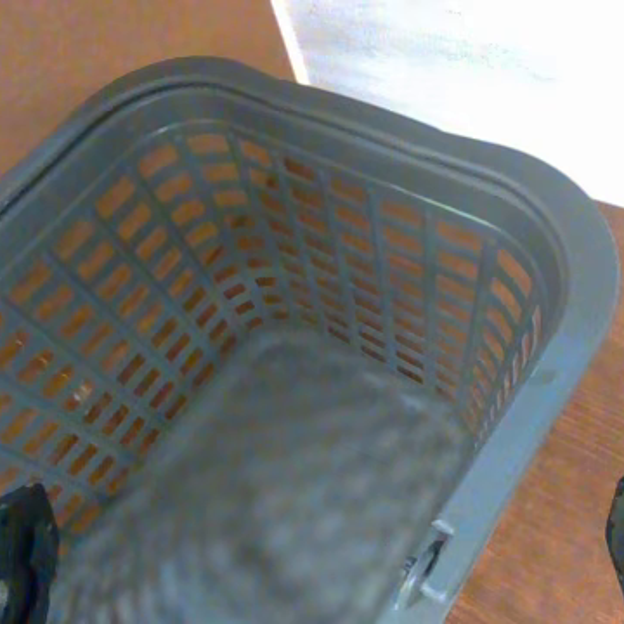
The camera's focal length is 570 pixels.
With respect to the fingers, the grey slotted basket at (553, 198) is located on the right.
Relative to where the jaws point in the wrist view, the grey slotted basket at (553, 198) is 0.5 inches up.
